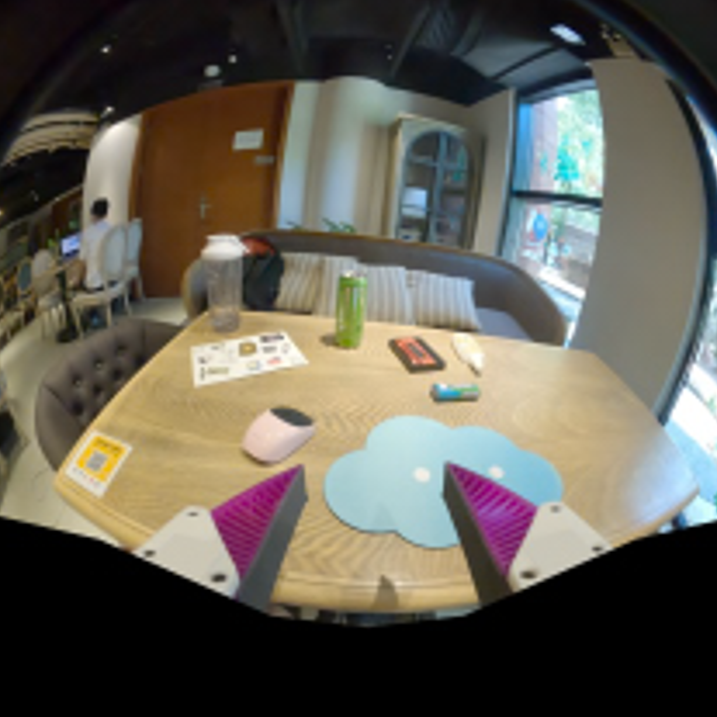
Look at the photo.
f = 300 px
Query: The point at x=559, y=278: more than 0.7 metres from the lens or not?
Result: Yes.
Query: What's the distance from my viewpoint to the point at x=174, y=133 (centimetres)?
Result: 213.9 centimetres.
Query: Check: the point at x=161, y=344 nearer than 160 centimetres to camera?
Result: Yes.
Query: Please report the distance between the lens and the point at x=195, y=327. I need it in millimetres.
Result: 666 millimetres.
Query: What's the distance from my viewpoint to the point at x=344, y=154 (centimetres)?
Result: 248.3 centimetres.
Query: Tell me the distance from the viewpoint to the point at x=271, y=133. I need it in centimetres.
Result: 238.3 centimetres.
